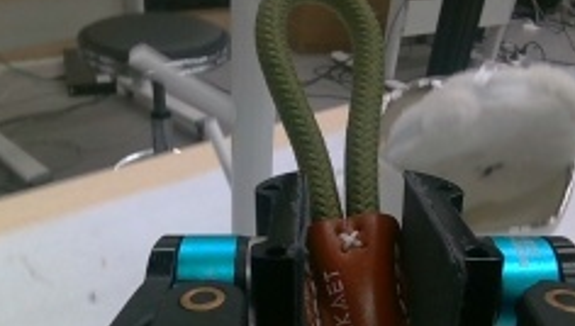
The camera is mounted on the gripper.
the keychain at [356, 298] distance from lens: 92 mm.
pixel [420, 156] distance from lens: 285 mm.
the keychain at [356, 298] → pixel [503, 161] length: 232 mm.
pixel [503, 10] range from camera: 2510 mm.
